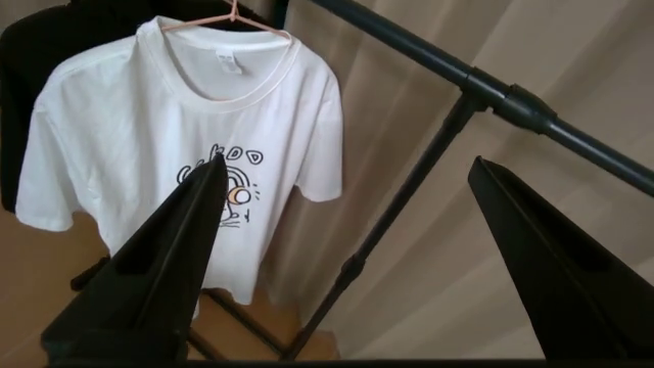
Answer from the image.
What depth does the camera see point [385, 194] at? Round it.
72 cm.
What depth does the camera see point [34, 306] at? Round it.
106 cm.
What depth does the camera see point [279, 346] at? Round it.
119 cm.
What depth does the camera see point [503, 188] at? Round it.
12 cm.
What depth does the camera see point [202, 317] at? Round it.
118 cm.
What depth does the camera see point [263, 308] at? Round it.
129 cm.
